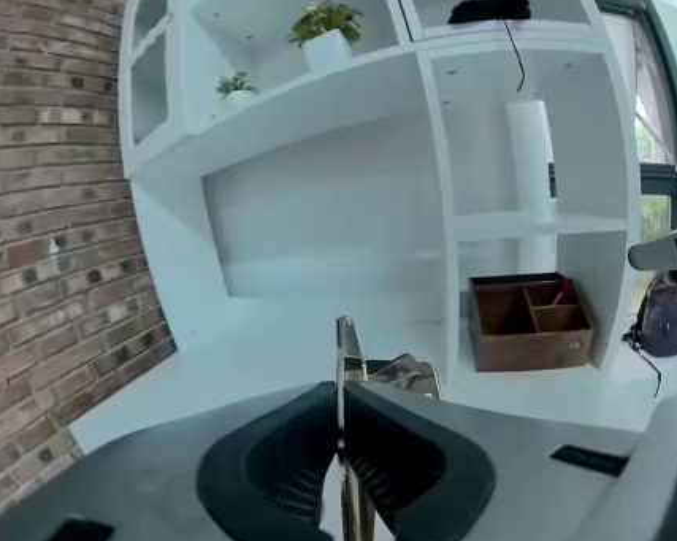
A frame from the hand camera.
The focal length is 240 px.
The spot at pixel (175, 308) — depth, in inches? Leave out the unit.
23.3
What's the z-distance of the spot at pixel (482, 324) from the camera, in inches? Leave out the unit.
16.7
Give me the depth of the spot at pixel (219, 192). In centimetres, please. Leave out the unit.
77.0
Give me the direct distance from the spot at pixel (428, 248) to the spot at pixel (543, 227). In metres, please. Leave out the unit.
0.371
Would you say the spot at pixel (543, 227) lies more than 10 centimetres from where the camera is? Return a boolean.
True
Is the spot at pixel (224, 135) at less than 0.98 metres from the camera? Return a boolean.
True
